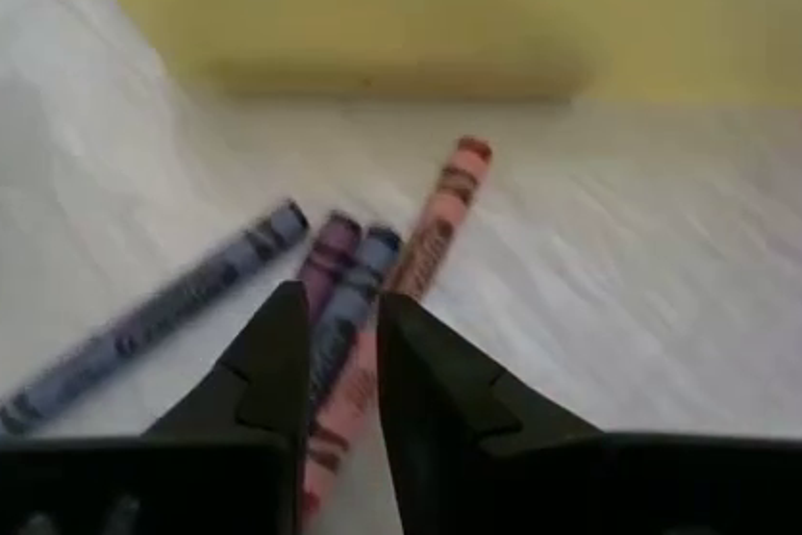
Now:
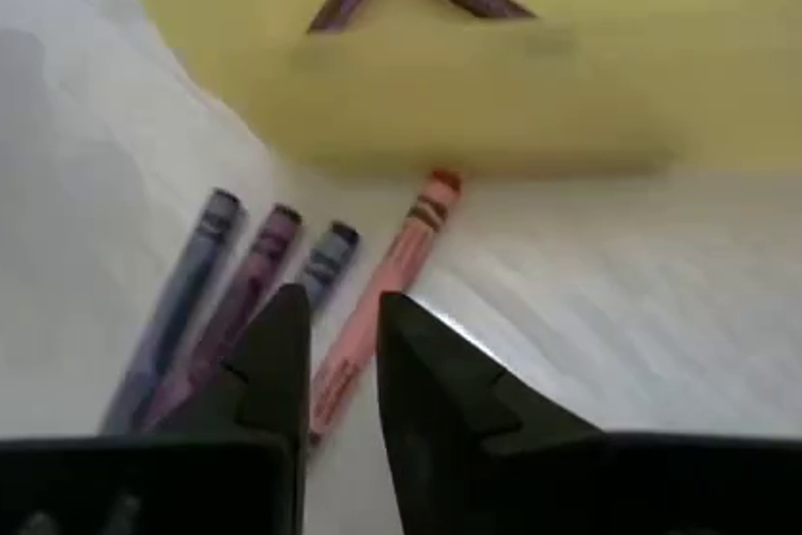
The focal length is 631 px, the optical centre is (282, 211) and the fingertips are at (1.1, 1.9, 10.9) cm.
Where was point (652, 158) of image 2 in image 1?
[561, 83]
